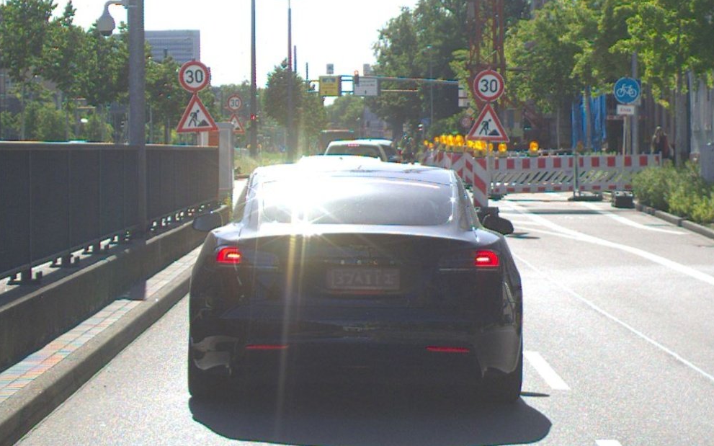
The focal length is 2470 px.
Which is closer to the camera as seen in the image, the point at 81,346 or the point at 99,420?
the point at 99,420

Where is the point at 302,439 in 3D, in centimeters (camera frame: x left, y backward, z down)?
(28, -1292, 112)

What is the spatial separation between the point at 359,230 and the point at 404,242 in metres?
0.30

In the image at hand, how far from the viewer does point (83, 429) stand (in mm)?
13149

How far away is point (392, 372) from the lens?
1355 centimetres

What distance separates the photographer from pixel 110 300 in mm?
19854

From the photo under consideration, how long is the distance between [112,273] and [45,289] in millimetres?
2984

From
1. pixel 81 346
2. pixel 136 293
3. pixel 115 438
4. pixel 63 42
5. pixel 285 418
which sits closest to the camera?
pixel 115 438

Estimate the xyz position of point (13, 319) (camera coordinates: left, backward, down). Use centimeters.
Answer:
(203, -1459, 57)

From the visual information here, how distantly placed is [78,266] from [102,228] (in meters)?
1.13

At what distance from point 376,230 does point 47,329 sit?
3.16m

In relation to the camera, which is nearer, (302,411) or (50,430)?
(50,430)

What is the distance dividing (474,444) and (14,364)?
121 inches

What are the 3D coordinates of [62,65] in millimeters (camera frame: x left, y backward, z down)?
(8309, -69704, -4418)

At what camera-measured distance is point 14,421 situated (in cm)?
1220

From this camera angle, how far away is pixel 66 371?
14927 millimetres

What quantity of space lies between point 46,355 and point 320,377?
2.88 meters

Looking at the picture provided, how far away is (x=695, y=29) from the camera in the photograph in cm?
5540

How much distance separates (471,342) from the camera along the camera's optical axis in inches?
531

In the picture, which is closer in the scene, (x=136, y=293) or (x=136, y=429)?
(x=136, y=429)

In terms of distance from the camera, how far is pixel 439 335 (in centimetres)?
1358

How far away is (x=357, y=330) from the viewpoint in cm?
1348

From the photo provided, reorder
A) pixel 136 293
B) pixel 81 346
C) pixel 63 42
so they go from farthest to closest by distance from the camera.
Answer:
pixel 63 42
pixel 136 293
pixel 81 346
